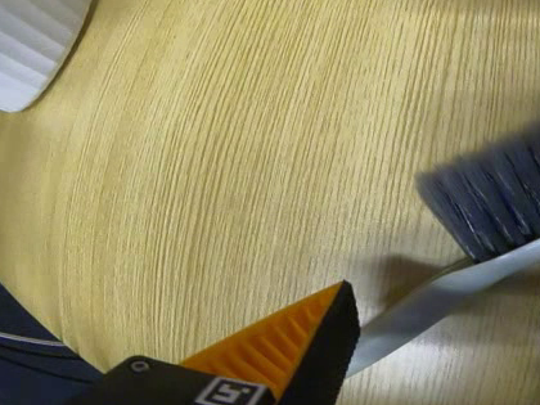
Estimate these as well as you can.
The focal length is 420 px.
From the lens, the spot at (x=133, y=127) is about 25.2 centimeters away.
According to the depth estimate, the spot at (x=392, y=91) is 16.8 centimeters from the camera.
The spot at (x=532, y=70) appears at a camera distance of 13.7 centimeters.
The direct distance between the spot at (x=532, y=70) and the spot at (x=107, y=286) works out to 28.5 centimeters.
